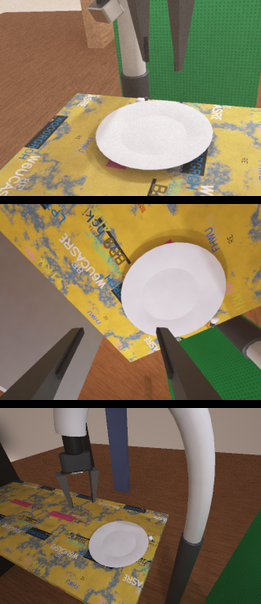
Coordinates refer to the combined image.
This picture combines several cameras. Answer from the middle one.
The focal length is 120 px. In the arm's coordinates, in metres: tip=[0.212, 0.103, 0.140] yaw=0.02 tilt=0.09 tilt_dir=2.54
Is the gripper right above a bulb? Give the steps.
Bulb: pixel (214, 320)
Spot straight below the gripper: (132, 278)
Error right in the image ≈ 0.217 m
Error up in the image ≈ -0.110 m
Image right, in the arm's axes = (cos(yaw), sin(yaw)) = (cos(0.02), sin(0.02)) = (1.000, 0.020)
Image up, in the arm's axes = (-sin(yaw), cos(yaw)) = (-0.020, 1.000)
Move = error right × image right + error up × image up = 0.217 × (1.000, 0.020) + (-0.110) × (-0.020, 1.000) = (0.219, -0.106) m
Target = tip + move = (0.212, 0.103) + (0.219, -0.106) = (0.431, -0.003) m
Length of the move = √(0.219² + (-0.106)²) = 0.243 m
Lined up (within 0.02 m)? 0.243 ≥ 0.02, so no
